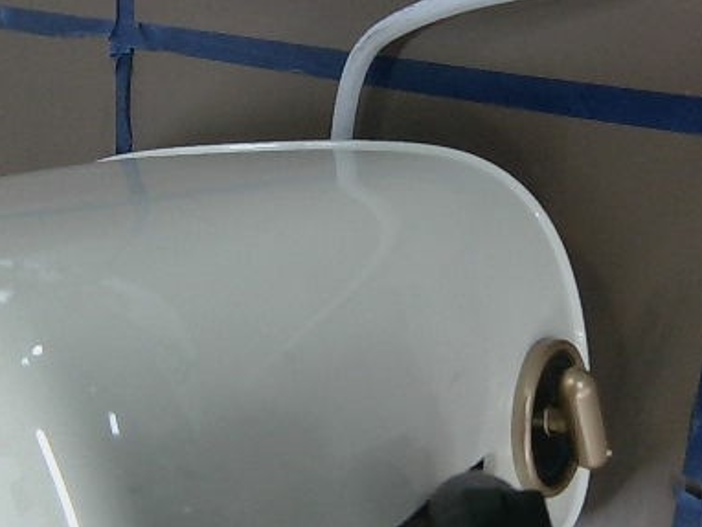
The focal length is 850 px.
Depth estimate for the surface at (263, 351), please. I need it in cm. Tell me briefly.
Roughly 15.3 cm from the viewpoint.
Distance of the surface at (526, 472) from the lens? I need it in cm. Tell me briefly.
It's 19.8 cm away.
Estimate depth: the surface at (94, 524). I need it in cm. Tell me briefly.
I'd say 12.8 cm.
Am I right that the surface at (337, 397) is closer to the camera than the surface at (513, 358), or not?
yes
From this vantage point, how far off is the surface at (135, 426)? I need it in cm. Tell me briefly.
I'd estimate 13.5 cm.
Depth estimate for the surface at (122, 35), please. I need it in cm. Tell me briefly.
34.2 cm.
